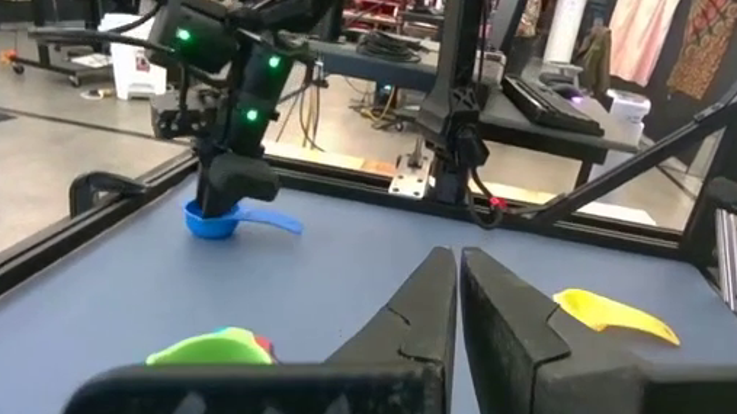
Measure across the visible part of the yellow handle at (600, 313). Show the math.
True span ≈ 13.5 cm
Endpoints: (554, 297), (679, 342)
Span in the image = √((679 - 554)² + (342 - 297)²) = 133 px
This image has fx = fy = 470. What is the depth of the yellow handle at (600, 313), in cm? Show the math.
Depth = focal length · true span / span in the image = 470 · 13.5 / 133 = 47.7 cm
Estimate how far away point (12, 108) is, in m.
3.039
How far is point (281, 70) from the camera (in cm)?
47.4
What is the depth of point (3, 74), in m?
3.629
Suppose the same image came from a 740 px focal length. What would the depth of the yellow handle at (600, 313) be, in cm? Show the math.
Depth = focal length · true span / span in the image = 740 · 13.5 / 133 = 75.1 cm
